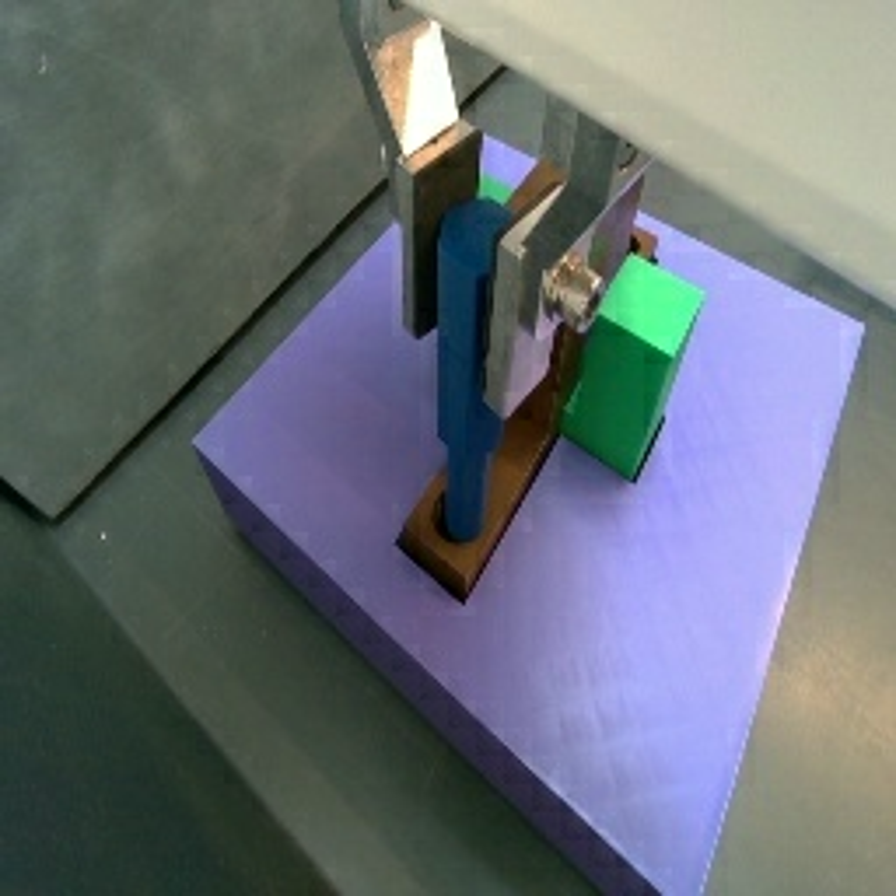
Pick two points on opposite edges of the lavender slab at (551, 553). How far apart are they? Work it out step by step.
Actual size ≈ 23.9 cm
Edges: (411, 697), (800, 299)
Size in the image = √((800 - 411)² + (697 - 299)²) = 557 px
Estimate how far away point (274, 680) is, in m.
0.248
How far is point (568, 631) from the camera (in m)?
0.200
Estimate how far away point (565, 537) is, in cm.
21.7
